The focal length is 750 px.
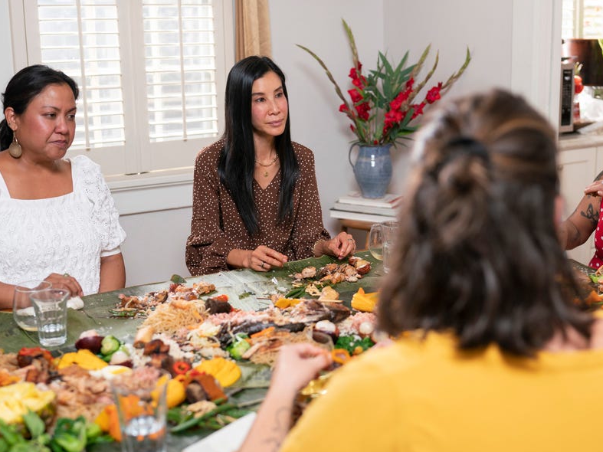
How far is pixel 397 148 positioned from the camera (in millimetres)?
4676

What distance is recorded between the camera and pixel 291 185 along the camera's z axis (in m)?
3.14

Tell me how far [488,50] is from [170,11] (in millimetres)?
1713

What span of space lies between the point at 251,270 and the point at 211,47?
1.95 m

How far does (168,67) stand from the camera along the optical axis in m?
3.97

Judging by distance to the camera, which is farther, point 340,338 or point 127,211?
point 127,211

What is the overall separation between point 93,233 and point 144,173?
1142mm

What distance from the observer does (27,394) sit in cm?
145

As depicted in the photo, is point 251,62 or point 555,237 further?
point 251,62

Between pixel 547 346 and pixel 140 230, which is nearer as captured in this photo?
pixel 547 346

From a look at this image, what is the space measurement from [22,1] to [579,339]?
3238 mm

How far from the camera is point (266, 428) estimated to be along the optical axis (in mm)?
1155

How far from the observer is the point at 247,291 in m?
2.29

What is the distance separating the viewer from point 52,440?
4.46 feet

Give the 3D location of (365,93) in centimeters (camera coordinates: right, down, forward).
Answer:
(36, -76, 427)

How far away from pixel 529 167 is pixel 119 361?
1.09m

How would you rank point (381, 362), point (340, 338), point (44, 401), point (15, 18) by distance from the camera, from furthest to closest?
1. point (15, 18)
2. point (340, 338)
3. point (44, 401)
4. point (381, 362)

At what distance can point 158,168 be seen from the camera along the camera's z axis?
402 centimetres

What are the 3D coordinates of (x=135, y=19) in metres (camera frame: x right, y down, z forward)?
(-0.84, -1.04, 3.82)

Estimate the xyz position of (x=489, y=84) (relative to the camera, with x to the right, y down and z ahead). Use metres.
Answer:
(1.04, -0.78, 4.10)

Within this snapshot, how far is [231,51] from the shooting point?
162 inches

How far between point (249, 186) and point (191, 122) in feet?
3.78

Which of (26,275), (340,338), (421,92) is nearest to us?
(340,338)
